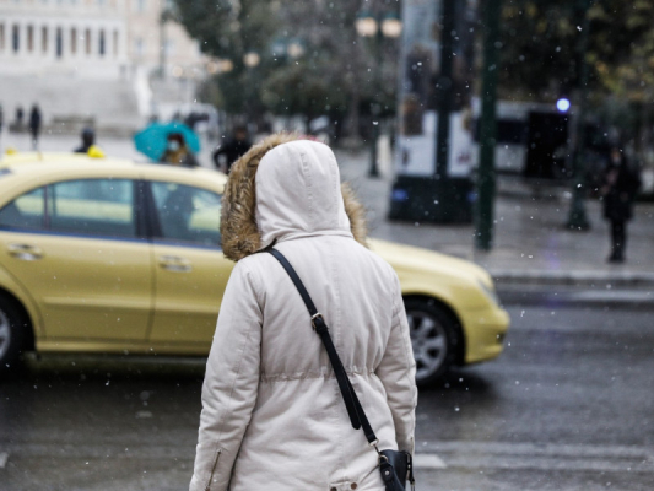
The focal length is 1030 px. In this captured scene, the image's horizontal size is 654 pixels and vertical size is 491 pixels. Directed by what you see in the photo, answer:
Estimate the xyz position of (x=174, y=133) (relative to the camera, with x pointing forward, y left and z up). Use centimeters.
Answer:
(1262, 187, 138)

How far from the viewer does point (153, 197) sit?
6.64 meters

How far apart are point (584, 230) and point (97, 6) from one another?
53.4 meters

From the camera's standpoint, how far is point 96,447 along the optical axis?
531 centimetres

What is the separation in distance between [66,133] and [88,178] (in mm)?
45890

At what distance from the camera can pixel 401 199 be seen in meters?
18.8

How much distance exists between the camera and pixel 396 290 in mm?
2697

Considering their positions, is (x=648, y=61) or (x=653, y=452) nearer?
(x=653, y=452)

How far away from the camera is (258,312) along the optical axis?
249 centimetres

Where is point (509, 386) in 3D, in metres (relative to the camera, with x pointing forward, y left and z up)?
(6.98, -1.24, -0.96)

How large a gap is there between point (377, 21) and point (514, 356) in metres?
24.5

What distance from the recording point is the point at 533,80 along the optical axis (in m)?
26.3

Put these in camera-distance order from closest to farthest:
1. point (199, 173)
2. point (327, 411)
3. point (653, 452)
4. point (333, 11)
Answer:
point (327, 411)
point (653, 452)
point (199, 173)
point (333, 11)

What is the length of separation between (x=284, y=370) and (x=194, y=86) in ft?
205

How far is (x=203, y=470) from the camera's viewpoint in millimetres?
2514

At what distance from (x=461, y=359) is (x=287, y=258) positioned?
4.43m

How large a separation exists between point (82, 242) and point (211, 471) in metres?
4.11

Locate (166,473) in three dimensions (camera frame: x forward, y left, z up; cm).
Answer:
(496, 78, -110)

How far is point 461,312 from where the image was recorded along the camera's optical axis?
6.67m

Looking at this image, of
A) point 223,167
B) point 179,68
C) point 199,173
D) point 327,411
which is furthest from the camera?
point 179,68

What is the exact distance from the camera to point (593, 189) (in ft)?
99.1

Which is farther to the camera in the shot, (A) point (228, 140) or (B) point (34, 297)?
(A) point (228, 140)

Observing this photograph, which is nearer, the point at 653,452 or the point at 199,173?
the point at 653,452
